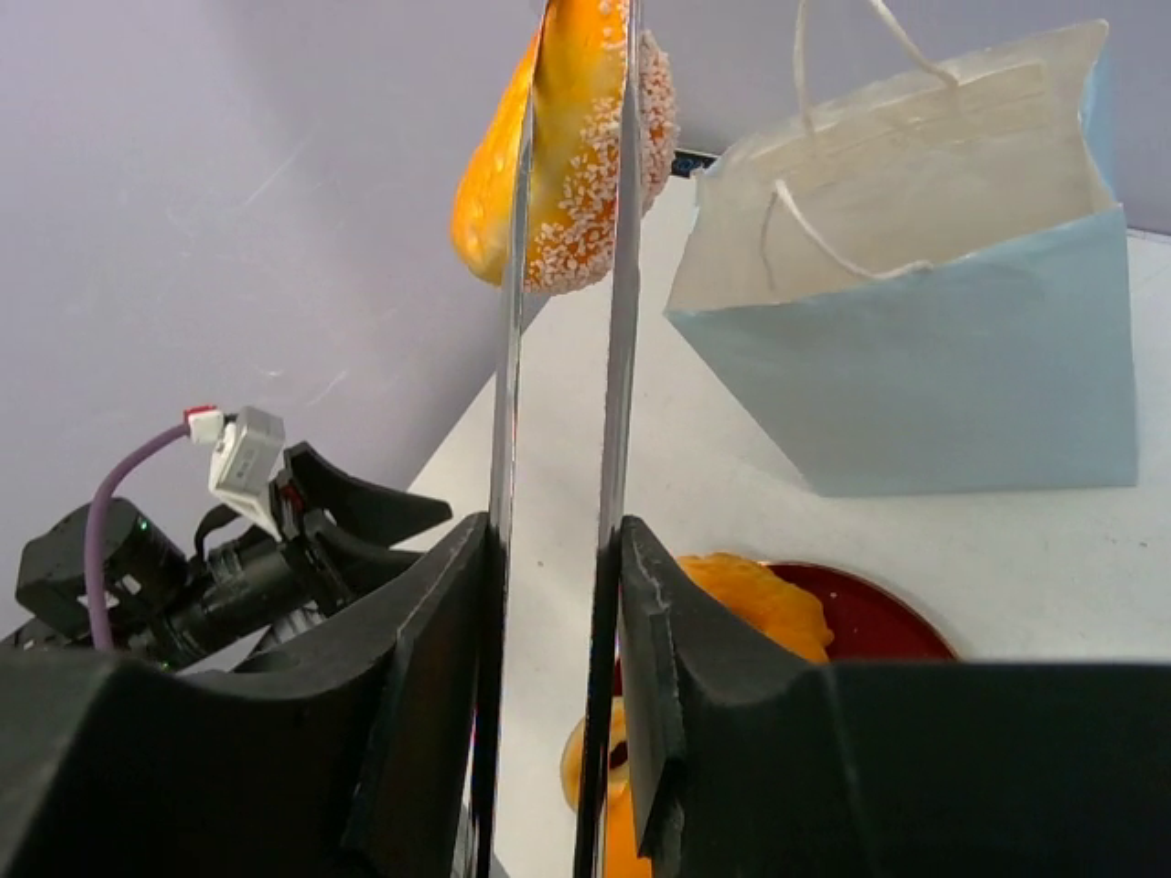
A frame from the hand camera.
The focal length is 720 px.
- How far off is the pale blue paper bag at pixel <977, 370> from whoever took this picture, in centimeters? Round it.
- The depth of the pale blue paper bag at pixel <977, 370> is 37 centimeters.
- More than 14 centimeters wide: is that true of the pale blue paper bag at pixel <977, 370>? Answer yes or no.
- yes
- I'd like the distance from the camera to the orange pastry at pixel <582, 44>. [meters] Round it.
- The depth of the orange pastry at pixel <582, 44> is 0.14 meters.
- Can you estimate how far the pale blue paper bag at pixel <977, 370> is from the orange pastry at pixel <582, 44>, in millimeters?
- A straight line from the orange pastry at pixel <582, 44> to the pale blue paper bag at pixel <977, 370> would be 307 millimeters long.
